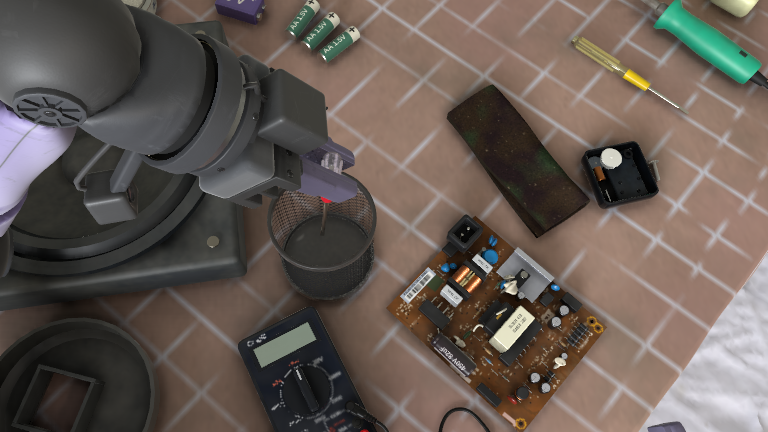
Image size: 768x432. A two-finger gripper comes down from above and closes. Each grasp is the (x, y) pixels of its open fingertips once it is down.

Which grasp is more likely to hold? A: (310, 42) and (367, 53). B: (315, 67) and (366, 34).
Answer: B

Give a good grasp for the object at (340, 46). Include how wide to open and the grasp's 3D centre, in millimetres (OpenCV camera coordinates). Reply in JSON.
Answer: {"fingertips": [[314, 67], [362, 29]], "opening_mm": 69, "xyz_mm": [-46, -173, 631]}

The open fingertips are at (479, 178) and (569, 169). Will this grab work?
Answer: Yes

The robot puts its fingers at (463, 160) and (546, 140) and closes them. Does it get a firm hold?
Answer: Yes

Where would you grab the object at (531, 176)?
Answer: [[478, 179], [547, 139]]

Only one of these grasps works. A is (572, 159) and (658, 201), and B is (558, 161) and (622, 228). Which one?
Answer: A

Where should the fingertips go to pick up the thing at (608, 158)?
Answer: [[578, 149], [656, 204]]

